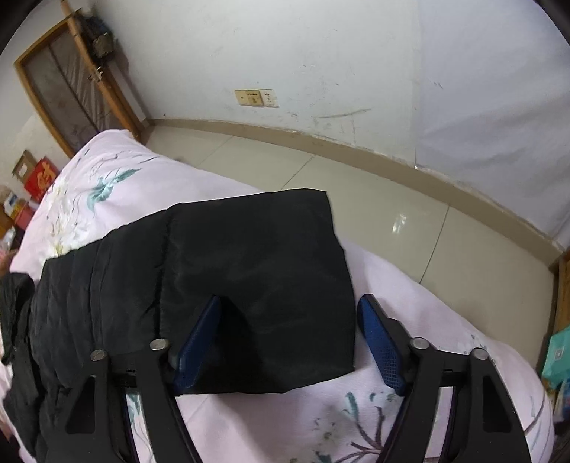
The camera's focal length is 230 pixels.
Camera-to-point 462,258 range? 55.6 cm.
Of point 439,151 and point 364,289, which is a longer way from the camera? Point 439,151.
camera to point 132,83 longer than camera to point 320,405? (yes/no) Yes.
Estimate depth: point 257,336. 10.5 cm.
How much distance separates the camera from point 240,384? 9.4 cm.
